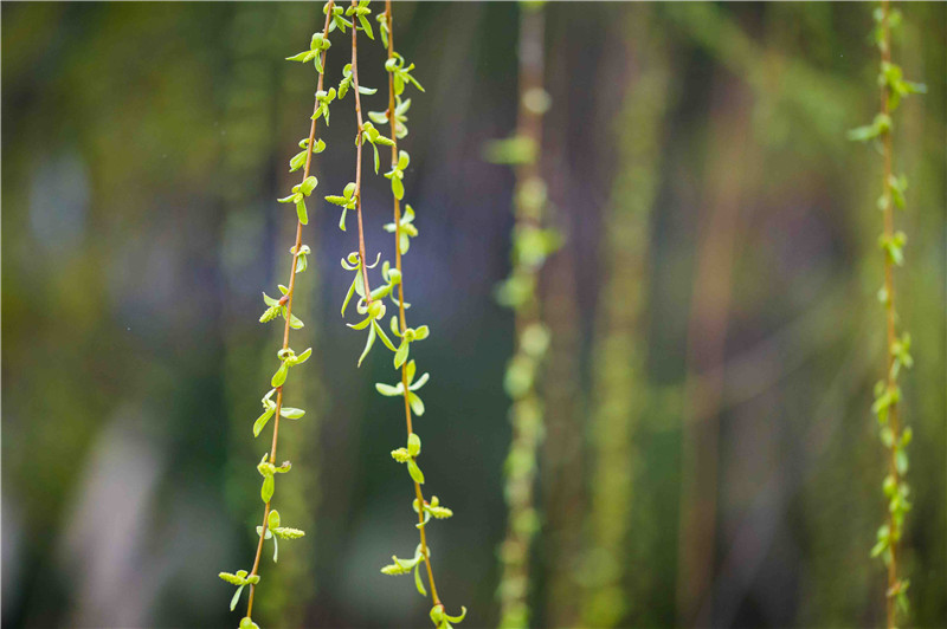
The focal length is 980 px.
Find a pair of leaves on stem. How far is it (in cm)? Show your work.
Pixel: (410, 388)
Endpoints: (375, 383), (423, 386)
Span in pixels = √((423 − 375)² + (386 − 383)²) = 48 px
Physical span ≈ 2.2 cm
Depth = focal length × physical span / span in pixels = 980 × 2.2 / 48 = 44.9 cm
